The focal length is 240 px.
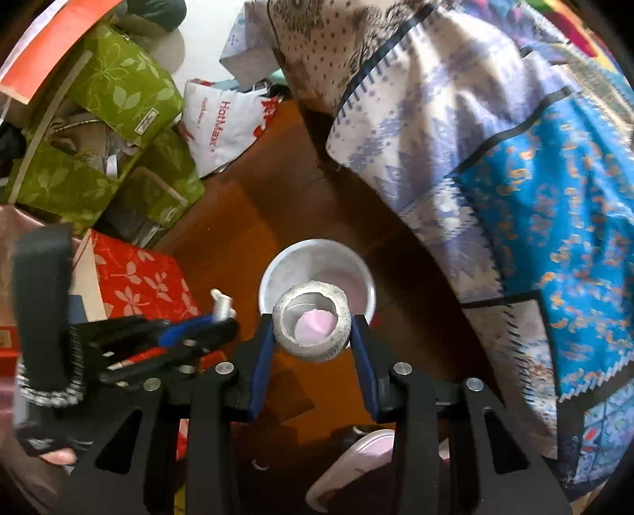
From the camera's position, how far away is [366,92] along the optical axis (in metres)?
0.156

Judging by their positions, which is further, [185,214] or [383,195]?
[185,214]

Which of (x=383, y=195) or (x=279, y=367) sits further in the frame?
(x=279, y=367)

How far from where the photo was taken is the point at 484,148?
131 millimetres

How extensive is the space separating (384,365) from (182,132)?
82.7 centimetres

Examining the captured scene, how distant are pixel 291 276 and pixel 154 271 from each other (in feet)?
1.241

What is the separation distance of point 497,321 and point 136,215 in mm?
863

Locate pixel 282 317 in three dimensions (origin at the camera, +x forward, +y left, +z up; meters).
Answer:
(0.112, 0.013, -0.026)

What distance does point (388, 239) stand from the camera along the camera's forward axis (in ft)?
1.829

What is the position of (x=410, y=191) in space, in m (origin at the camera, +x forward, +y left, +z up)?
(0.204, -0.092, 0.065)

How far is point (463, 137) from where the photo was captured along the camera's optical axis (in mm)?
142

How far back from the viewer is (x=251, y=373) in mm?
77

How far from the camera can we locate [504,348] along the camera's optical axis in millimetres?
165

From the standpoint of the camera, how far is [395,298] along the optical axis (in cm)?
52.5

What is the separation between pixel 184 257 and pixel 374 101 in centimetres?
70.3

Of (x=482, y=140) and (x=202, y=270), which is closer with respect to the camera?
(x=482, y=140)

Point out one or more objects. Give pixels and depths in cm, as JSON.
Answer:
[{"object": "worn tape roll", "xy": [315, 349], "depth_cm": 10.3}, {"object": "white bag", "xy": [226, 123], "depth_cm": 60.7}]

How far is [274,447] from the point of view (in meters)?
0.509
